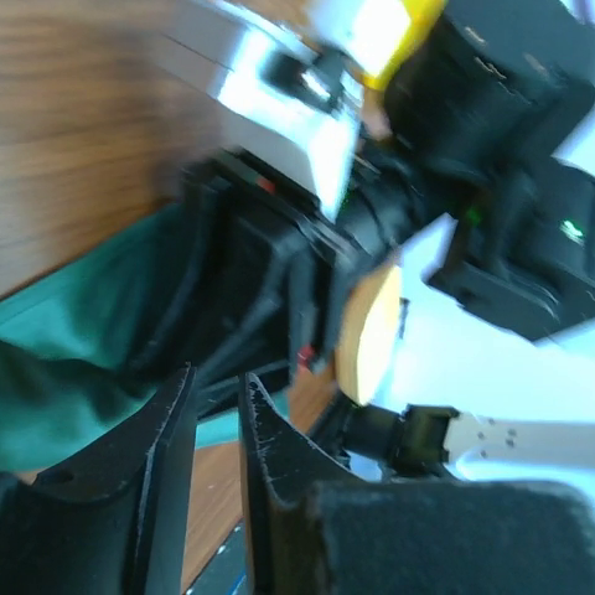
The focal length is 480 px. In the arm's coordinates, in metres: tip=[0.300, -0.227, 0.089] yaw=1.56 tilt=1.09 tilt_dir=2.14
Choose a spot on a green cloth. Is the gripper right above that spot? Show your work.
Green cloth: at (10, 389)
Going straight down, the gripper lands at: (45, 326)
Offset right in the image ≈ -0.021 m
Offset up in the image ≈ -0.016 m
Image right, in the arm's axes = (cos(yaw), sin(yaw)) = (cos(1.56), sin(1.56)) = (0.011, 1.000)
Image up, in the arm's axes = (-sin(yaw), cos(yaw)) = (-1.000, 0.011)
Move = offset right · image right + offset up · image up = -0.021 · (0.011, 1.000) + (-0.016) · (-1.000, 0.011) = (0.016, -0.021) m
New position = tip + move = (0.300, -0.227) + (0.016, -0.021) = (0.316, -0.248) m
Distance to move = √(0.016² + (-0.021)²) = 0.026 m
Lined up (within 0.02 m)? 0.026 ≥ 0.02, so no
